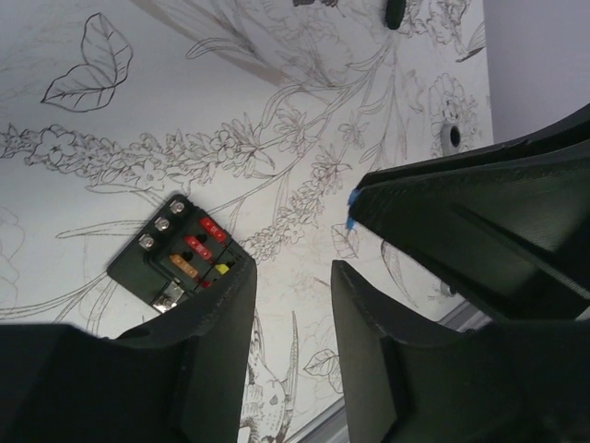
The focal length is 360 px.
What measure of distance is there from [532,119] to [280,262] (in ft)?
1.66

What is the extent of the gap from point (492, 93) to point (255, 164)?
49.4cm

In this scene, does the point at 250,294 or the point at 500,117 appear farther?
the point at 500,117

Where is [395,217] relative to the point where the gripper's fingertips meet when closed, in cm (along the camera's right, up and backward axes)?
(4.2, 2.0, 1.9)

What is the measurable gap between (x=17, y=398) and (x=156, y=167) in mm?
229

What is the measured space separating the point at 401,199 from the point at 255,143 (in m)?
0.19

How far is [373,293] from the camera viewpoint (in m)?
0.10

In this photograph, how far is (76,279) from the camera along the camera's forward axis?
0.21 meters

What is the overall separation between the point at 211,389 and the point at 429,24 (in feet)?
1.67

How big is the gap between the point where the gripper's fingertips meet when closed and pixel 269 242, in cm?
15.5

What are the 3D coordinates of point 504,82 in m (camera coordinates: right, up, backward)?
(0.337, 0.226, -0.576)

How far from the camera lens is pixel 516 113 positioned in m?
0.58

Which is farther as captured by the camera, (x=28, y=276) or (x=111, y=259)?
(x=111, y=259)

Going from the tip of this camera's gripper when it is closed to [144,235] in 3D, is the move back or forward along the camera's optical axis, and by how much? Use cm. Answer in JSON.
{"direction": "forward", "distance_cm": 8.3}

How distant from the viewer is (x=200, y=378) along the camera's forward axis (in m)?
0.07

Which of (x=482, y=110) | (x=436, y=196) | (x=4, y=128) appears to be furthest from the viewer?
(x=482, y=110)

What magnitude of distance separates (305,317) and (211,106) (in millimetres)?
198

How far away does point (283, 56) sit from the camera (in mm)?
308

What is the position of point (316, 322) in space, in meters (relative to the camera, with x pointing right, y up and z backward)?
(0.020, -0.094, -0.340)

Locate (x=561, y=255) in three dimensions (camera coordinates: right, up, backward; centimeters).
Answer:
(8.9, -1.1, -11.9)

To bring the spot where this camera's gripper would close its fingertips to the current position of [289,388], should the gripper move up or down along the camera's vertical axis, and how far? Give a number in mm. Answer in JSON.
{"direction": "down", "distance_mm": 129}

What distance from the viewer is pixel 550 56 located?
1.743 ft

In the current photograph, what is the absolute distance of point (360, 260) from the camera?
0.38 m

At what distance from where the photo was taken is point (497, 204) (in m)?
0.12

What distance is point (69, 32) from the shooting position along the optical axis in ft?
0.68

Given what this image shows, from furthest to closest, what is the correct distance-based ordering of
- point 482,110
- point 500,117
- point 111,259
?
point 500,117
point 482,110
point 111,259

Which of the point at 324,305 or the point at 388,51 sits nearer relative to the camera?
the point at 324,305
